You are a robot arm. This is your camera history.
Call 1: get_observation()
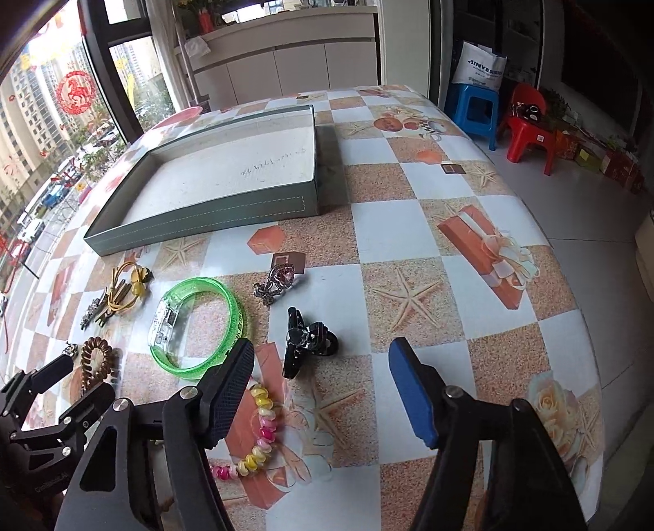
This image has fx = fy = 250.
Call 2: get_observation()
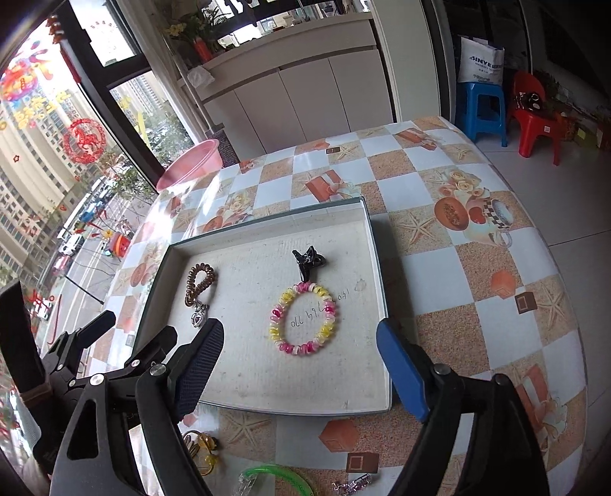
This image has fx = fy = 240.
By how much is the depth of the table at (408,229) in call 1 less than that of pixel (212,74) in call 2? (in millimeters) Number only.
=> 780
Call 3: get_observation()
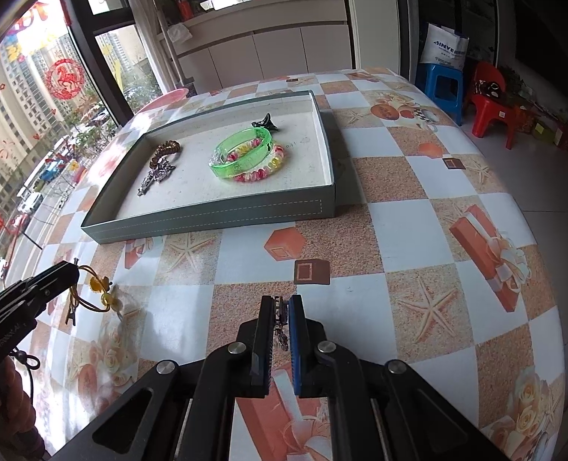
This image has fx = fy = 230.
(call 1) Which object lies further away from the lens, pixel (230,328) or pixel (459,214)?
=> pixel (459,214)
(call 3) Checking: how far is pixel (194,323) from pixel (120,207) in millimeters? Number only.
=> 218
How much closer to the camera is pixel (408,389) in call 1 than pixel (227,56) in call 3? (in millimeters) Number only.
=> 1034
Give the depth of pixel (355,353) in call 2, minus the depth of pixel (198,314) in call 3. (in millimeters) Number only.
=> 30
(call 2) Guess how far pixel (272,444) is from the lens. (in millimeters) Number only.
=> 160
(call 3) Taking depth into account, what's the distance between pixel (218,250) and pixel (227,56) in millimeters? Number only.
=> 1495
